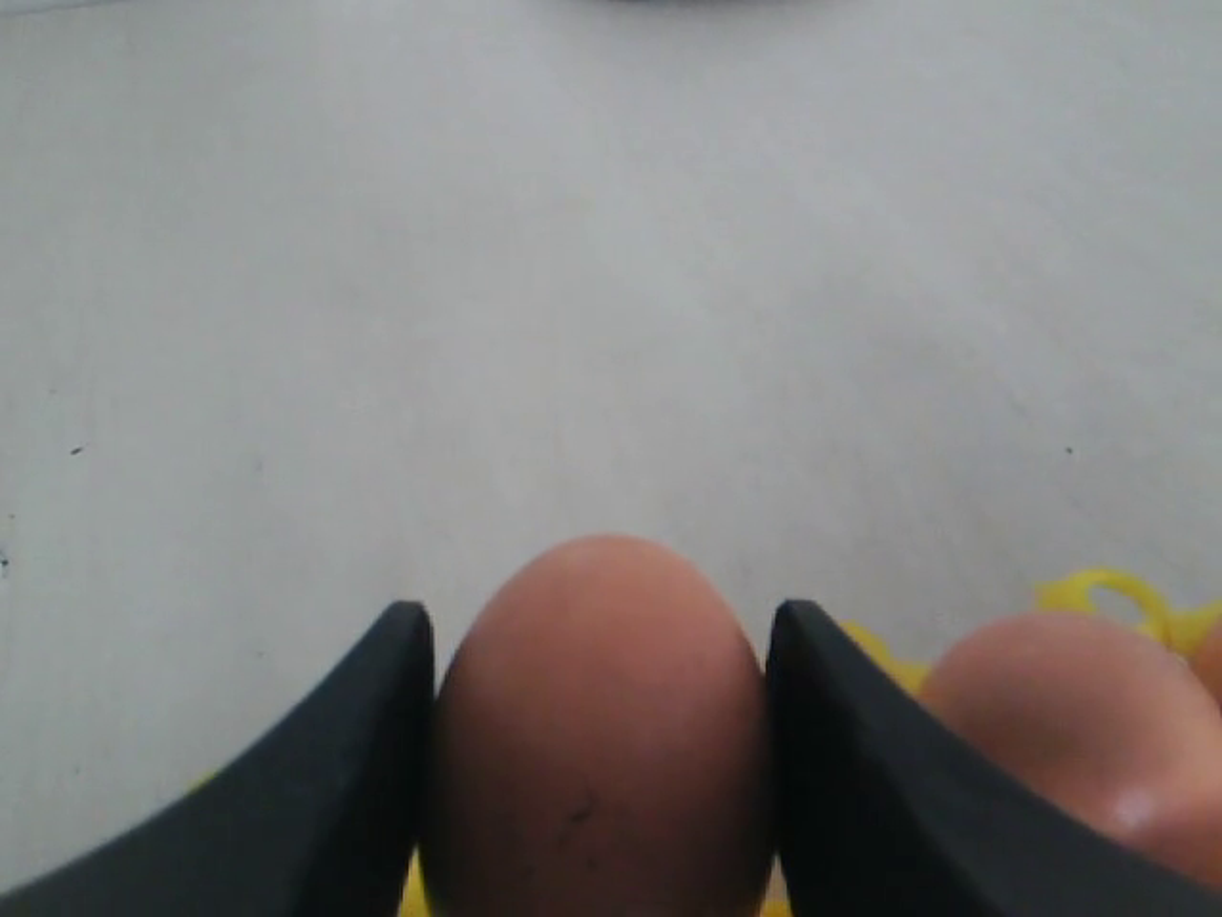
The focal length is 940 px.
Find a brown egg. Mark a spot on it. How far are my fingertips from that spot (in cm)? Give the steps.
Where the fingertips would meet: at (603, 669), depth ~ 12.0 cm
Brown egg: at (600, 788), depth ~ 8.9 cm
Ahead = object depth - fingertip depth = 8.9 - 12.0 = -3.1 cm
Right of the fingertips ~ 0.0 cm
Down from the fingertips ~ 0.3 cm
Total distance = sqrt(ahead**2 + right**2 + down**2) = sqrt((-3.1)**2 + 0.0**2 + 0.3**2) = 3.1 cm
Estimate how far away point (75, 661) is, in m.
0.21
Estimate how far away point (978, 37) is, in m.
0.44
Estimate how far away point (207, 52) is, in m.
0.45
